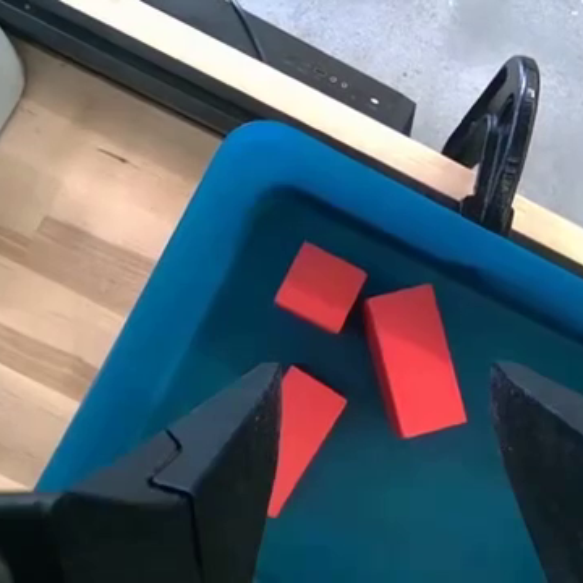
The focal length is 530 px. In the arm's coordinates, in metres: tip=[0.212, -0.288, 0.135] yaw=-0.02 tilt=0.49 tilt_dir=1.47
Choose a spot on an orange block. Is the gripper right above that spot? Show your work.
Orange block: at (311, 404)
Spot straight below the gripper: (352, 369)
Error right in the image ≈ -0.020 m
Error up in the image ≈ -0.015 m
Image right, in the arm's axes = (cos(yaw), sin(yaw)) = (cos(-0.02), sin(-0.02)) = (1.000, -0.020)
Image up, in the arm's axes = (-sin(yaw), cos(yaw)) = (0.020, 1.000)
Move = error right × image right + error up × image up = -0.020 × (1.000, -0.020) + (-0.015) × (0.020, 1.000) = (-0.020, -0.015) m
Goal = tip + move = (0.212, -0.288) + (-0.020, -0.015) = (0.192, -0.303) m
Distance to move = √((-0.020)² + (-0.015)²) = 0.025 m
Lined up (within 0.02 m)? 0.025 ≥ 0.02, so no
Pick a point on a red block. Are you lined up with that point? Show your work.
Red block: at (402, 314)
Spot straight below the gripper: (352, 369)
Error right in the image ≈ 0.019 m
Error up in the image ≈ 0.023 m
Image right, in the arm's axes = (cos(yaw), sin(yaw)) = (cos(-0.02), sin(-0.02)) = (1.000, -0.020)
Image up, in the arm's axes = (-sin(yaw), cos(yaw)) = (0.020, 1.000)
Move = error right × image right + error up × image up = 0.019 × (1.000, -0.020) + 0.023 × (0.020, 1.000) = (0.019, 0.023) m
Goal = tip + move = (0.212, -0.288) + (0.019, 0.023) = (0.231, -0.265) m
Distance to move = √(0.019² + 0.023²) = 0.030 m
Lined up (within 0.02 m)? 0.030 ≥ 0.02, so no
